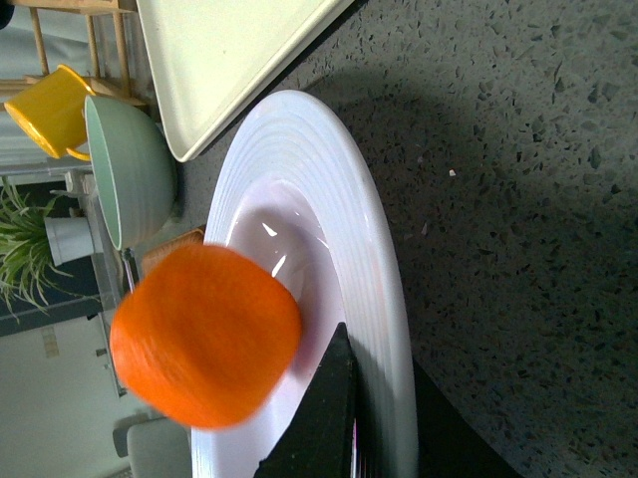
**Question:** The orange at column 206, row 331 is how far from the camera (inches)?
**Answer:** Approx. 5.2 in

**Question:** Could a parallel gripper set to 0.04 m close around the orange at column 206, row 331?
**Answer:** No

